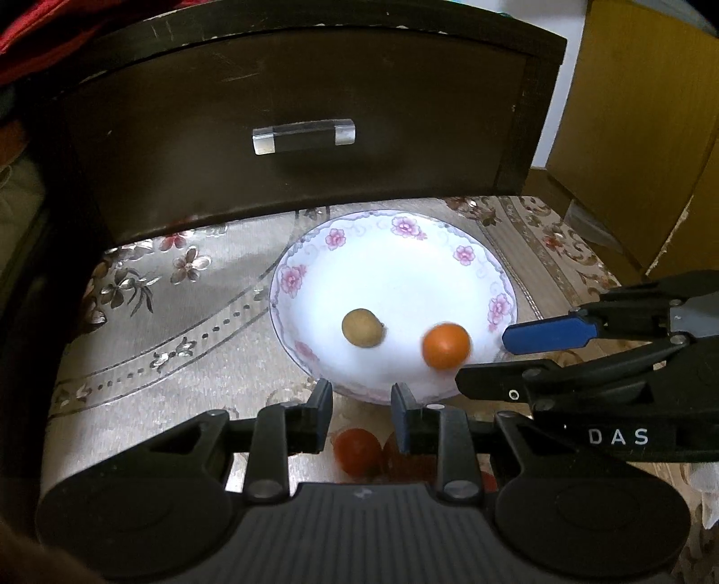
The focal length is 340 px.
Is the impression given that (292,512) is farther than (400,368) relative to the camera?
No

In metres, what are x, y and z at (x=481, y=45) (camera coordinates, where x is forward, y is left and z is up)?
(0.220, -0.111, 0.246)

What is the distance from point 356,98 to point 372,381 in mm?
236

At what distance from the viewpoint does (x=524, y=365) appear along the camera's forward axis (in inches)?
5.00

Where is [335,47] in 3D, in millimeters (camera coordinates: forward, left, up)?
(209, 21, 215)

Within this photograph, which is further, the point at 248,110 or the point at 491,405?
the point at 248,110

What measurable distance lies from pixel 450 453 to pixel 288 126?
0.912 ft

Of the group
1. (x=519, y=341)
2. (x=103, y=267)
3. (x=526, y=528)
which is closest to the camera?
(x=526, y=528)

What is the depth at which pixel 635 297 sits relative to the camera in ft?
0.43

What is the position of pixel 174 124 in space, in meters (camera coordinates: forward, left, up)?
(0.222, 0.162, 0.162)

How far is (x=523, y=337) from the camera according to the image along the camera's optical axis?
17.6cm

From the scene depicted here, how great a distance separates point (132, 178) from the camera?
246 millimetres

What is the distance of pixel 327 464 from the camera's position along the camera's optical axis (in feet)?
0.62

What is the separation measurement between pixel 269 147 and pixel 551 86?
0.30 meters

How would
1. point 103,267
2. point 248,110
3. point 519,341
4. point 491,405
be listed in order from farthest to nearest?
point 103,267
point 248,110
point 491,405
point 519,341

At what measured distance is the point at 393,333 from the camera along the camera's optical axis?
243 millimetres

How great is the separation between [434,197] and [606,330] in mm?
253

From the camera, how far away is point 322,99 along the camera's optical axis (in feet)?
0.81

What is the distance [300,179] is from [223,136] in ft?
0.29

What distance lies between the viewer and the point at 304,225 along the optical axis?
31.2 cm

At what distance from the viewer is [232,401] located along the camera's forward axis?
0.688 ft

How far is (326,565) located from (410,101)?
0.33 meters

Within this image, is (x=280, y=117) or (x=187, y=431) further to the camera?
(x=280, y=117)
